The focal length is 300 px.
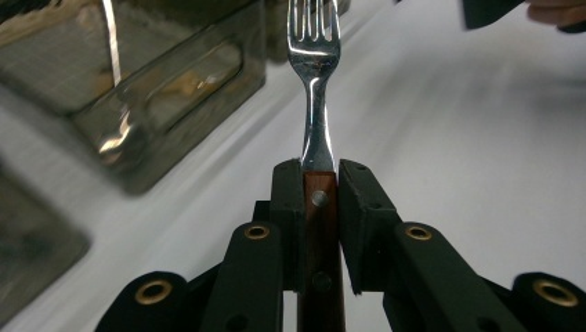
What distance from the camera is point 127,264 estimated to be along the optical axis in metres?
0.17

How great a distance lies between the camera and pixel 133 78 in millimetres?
150

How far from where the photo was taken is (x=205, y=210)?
0.19 m

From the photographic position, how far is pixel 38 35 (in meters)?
0.30

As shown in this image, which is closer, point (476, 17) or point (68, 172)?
point (476, 17)

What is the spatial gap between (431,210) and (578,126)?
16.6cm

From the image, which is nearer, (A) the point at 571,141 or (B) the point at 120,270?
(B) the point at 120,270

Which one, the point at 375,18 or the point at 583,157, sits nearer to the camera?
the point at 583,157

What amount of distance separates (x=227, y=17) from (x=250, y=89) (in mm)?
68

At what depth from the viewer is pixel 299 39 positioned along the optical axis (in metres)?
0.12

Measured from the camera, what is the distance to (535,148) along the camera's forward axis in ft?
0.77

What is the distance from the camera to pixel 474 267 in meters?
0.18

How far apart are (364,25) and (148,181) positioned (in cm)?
27.7

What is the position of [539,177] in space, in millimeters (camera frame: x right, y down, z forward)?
(180, 9, 217)

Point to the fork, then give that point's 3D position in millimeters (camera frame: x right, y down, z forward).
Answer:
(314,62), at (8, -41, 119)

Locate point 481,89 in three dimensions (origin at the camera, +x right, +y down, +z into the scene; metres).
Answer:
(0.173, -0.071, 0.274)

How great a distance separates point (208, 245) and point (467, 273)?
15.2 centimetres

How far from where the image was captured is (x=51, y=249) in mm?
152
